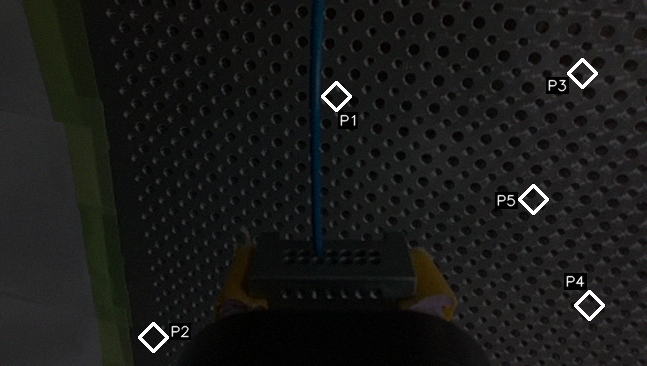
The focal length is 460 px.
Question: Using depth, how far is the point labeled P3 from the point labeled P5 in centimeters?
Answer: About 9.7 centimeters, straight-line.

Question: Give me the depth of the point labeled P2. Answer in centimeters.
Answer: Approximately 51.6 centimeters.

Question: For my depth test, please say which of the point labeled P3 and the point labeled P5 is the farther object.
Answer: The point labeled P5 is further.

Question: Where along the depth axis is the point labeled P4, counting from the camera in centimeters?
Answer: Depth: 39.0 centimeters.

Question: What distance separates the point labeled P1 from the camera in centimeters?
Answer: Approximately 34.8 centimeters.

